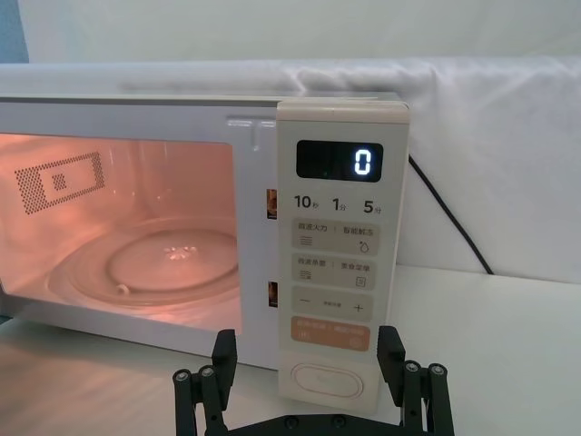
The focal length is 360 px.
The picture puts the button at x=326, y=380 at a depth of 11.2 in.
The picture puts the spot at pixel x=485, y=341 at a depth of 15.4 in.
The picture puts the spot at pixel x=342, y=163 at a depth of 8.6 in.
The picture puts the spot at pixel x=222, y=74 at a depth of 20.5 in.
